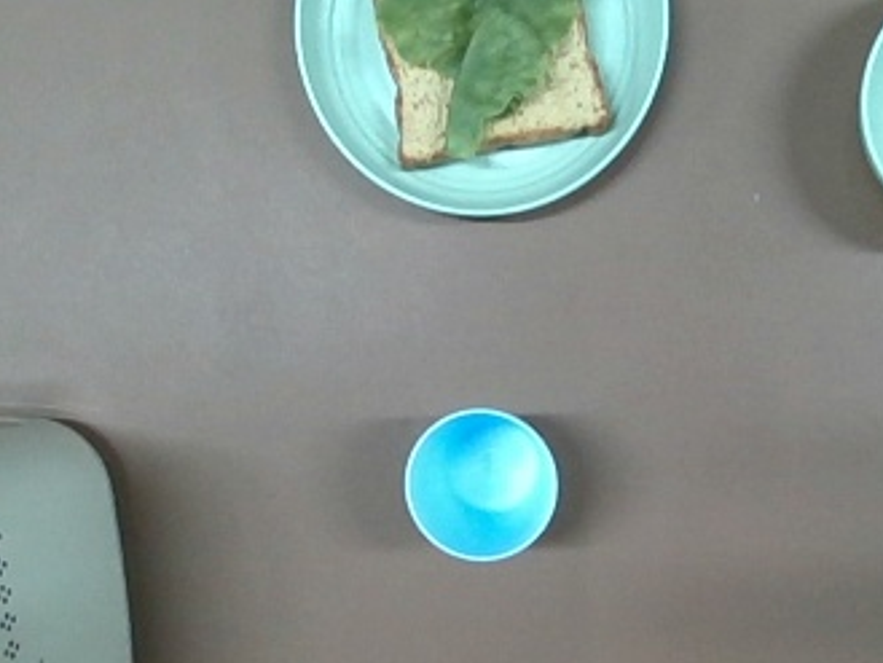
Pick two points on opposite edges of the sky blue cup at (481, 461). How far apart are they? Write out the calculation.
Real size ≈ 8.6 cm
Endpoints: (481, 409), (481, 559)
Apparent size = 559 − 409 = 150 px
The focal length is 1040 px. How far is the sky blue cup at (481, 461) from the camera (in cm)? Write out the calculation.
Depth = focal length × real size / apparent size = 1040 × 8.6 / 150 = 59.6 cm
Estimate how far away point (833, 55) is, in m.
0.563
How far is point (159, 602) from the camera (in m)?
0.626
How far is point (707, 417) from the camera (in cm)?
59.5
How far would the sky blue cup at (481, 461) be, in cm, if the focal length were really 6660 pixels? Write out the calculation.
Depth = focal length × real size / apparent size = 6660 × 8.6 / 150 = 381.8 cm
